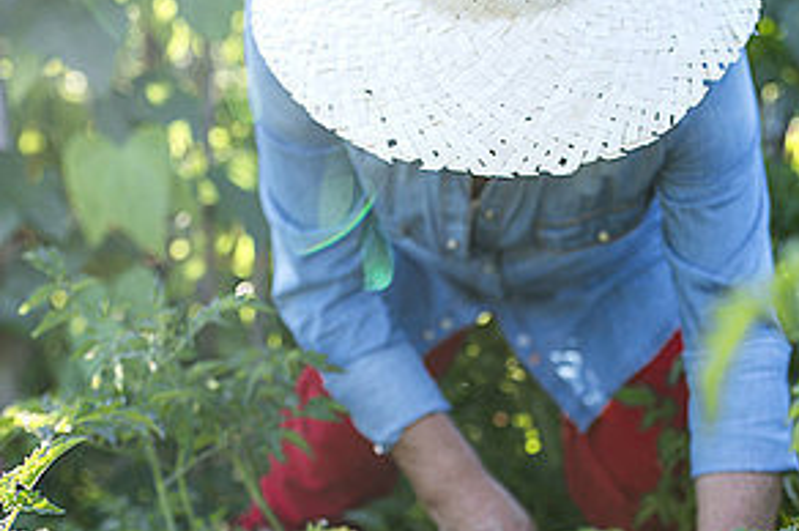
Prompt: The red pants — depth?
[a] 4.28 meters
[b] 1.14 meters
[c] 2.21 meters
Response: c

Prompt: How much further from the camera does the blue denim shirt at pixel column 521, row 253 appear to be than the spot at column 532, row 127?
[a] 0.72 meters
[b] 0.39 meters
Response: b

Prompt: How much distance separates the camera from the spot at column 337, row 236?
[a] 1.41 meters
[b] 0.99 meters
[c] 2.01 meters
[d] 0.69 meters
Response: c

